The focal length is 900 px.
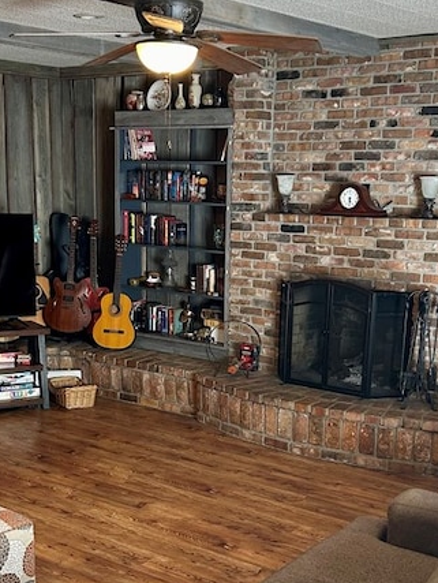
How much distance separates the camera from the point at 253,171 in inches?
244

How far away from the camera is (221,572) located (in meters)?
3.80

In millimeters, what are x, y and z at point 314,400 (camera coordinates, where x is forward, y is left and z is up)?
(5479, -582, -667)

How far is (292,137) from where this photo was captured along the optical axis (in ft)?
20.0

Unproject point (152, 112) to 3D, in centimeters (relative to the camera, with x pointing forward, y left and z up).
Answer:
(674, 49, 131)

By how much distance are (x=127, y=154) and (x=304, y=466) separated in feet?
9.57

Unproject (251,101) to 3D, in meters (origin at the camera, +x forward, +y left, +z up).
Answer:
(6.14, -0.22, 1.26)

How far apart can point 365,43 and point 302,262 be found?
4.63ft

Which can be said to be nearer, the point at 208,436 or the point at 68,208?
the point at 208,436

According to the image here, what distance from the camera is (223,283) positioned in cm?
651

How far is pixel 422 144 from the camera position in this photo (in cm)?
556

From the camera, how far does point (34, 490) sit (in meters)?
4.73

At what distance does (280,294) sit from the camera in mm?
6097

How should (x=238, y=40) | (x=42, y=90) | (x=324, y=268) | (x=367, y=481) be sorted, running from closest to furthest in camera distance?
1. (x=238, y=40)
2. (x=367, y=481)
3. (x=324, y=268)
4. (x=42, y=90)

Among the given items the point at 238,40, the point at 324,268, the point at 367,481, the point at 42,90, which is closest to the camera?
the point at 238,40

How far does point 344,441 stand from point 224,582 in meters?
1.78

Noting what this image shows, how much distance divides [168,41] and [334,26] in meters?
1.88

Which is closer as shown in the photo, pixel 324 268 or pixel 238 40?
pixel 238 40

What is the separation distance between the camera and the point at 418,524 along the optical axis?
3.11 metres

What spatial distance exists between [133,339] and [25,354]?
853 millimetres

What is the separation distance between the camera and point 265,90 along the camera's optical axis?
6.11 meters

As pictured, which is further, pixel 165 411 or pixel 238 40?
pixel 165 411

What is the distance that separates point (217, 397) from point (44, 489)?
1508 mm
